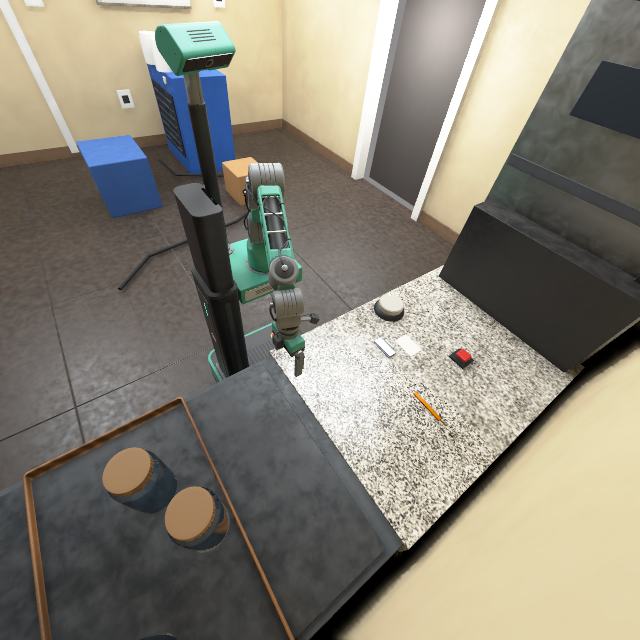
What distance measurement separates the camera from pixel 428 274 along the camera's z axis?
1533 millimetres

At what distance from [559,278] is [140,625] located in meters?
1.541

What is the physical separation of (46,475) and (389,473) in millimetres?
947

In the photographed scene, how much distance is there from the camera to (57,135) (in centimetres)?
352.7

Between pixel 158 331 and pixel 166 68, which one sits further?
pixel 166 68

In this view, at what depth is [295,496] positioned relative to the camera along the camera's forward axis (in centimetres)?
85.3

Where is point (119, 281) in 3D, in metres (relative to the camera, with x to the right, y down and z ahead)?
(-1.619, -0.311, 2.492)

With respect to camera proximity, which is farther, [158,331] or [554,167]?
[158,331]

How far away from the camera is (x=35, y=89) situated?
3202mm

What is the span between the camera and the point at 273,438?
94.9cm

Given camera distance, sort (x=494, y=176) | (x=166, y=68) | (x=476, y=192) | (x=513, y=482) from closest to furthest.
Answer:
(x=513, y=482) < (x=494, y=176) < (x=476, y=192) < (x=166, y=68)

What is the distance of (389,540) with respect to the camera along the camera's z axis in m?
0.816

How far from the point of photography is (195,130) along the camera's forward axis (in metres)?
0.956

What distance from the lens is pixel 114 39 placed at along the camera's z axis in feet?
10.801

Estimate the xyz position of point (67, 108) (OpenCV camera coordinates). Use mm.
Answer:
(-2807, -2351, 3430)

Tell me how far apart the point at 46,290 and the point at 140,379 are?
1196 mm

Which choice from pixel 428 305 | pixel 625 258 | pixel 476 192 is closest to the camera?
pixel 625 258

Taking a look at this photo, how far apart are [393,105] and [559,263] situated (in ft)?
10.468

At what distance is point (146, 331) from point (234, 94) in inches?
150.87

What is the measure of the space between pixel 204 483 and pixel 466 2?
3.771 meters

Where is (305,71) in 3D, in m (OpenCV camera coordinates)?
(-0.191, -3.275, 4.066)

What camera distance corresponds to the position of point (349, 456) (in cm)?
93.5
